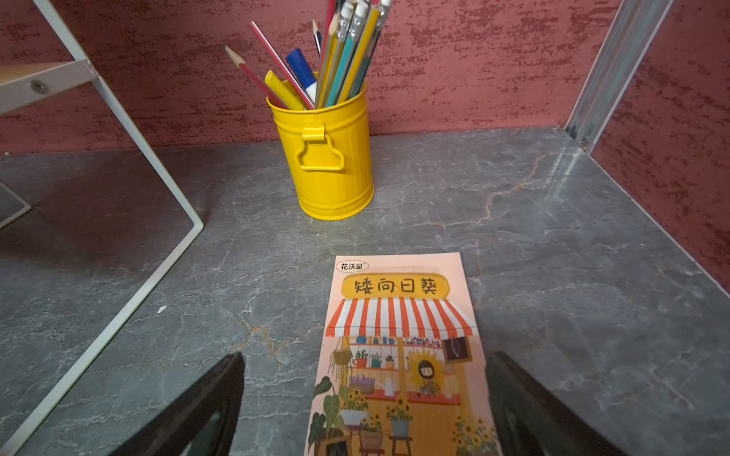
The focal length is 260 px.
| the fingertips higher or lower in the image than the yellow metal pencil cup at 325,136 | lower |
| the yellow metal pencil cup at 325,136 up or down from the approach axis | up |
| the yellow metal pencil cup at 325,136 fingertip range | 16.7cm |
